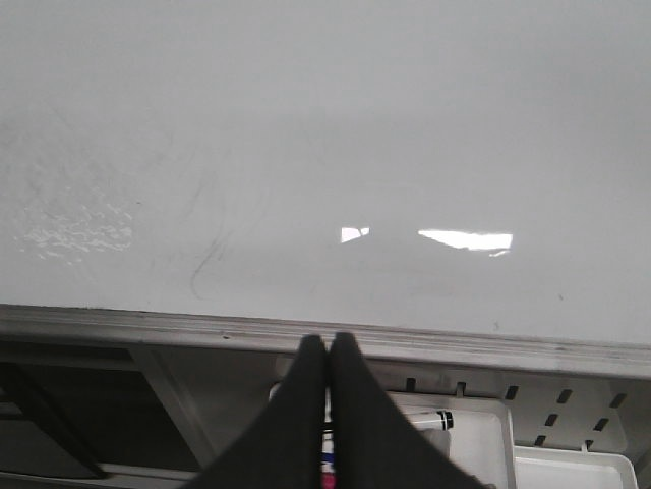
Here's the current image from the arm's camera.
In the image seen by the wrist camera, must the arm shift upward or downward to aim at the small white tray at x=541, y=468? That's a move down.
By how much, and which way, is the small white tray at x=541, y=468 off to the side of the gripper, in inches? Best guess: 7.6 inches right.
Along the approach axis only, how far from the fingertips to the small white tray at x=541, y=468, in inches? Close to 9.7 inches.
